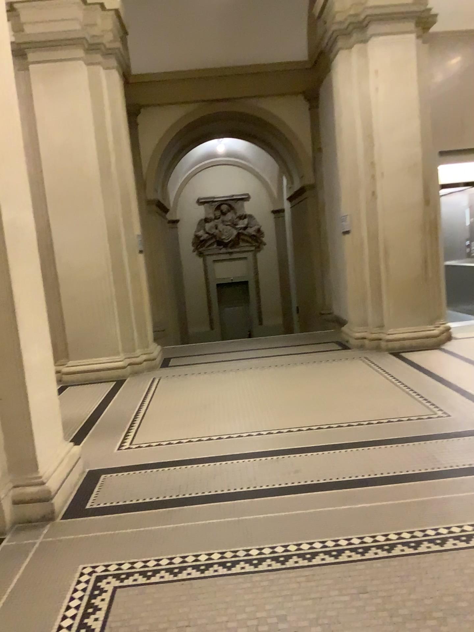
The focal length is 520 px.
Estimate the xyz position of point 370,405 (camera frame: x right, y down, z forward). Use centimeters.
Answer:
(117, 84, 457)

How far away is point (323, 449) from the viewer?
12.3 ft

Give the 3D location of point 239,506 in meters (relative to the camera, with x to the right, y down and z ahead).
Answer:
(0.02, 1.13, 3.01)

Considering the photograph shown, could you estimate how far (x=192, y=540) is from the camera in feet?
8.85

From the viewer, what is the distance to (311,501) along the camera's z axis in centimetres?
299

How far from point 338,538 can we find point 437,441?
1.43 meters

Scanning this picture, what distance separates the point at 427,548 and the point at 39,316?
248cm

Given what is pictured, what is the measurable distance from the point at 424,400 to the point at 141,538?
2.79 metres

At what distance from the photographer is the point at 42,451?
3227mm

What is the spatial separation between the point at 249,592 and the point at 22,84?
126 inches

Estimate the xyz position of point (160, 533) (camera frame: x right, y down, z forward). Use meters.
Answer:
(-0.40, 1.20, 2.80)

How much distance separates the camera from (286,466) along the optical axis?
3508 mm

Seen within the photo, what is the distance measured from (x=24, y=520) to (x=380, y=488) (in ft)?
6.76

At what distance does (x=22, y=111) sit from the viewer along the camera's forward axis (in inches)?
130

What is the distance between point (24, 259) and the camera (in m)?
3.22

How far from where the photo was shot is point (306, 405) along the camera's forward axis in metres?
4.79

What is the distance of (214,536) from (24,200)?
7.51 feet

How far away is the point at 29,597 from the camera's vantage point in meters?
2.33
